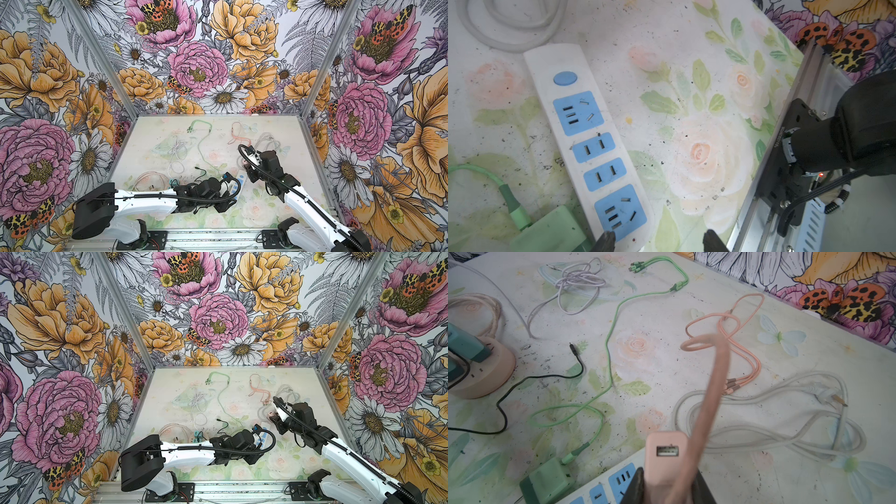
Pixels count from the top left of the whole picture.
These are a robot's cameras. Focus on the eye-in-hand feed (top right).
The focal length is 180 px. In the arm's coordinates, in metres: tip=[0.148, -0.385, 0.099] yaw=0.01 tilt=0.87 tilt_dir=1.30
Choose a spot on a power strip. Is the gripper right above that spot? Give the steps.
Power strip: at (592, 149)
Spot straight below the gripper: (635, 232)
Error right in the image ≈ -0.041 m
Error up in the image ≈ 0.062 m
Image right, in the arm's axes = (cos(yaw), sin(yaw)) = (cos(0.01), sin(0.01)) = (1.000, 0.010)
Image up, in the arm's axes = (-sin(yaw), cos(yaw)) = (-0.010, 1.000)
Move = error right × image right + error up × image up = -0.041 × (1.000, 0.010) + 0.062 × (-0.010, 1.000) = (-0.042, 0.062) m
New position = tip + move = (0.148, -0.385) + (-0.042, 0.062) = (0.106, -0.323) m
Distance to move = √((-0.042)² + 0.062²) = 0.075 m
Lined up (within 0.02 m)? 0.075 ≥ 0.02, so no
